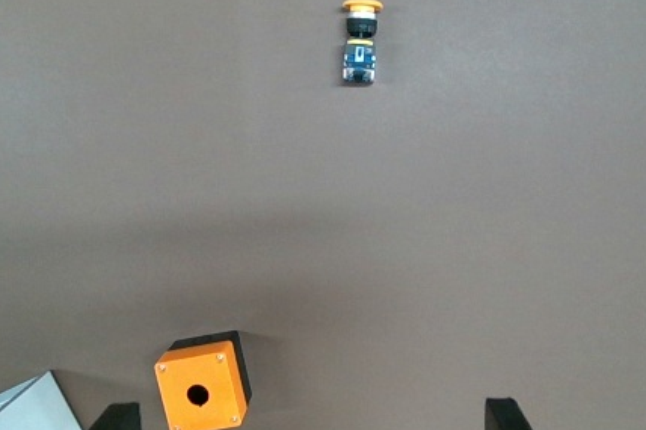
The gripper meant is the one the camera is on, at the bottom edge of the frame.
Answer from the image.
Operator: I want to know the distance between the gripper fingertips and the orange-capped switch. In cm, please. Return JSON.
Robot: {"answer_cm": 44.0}
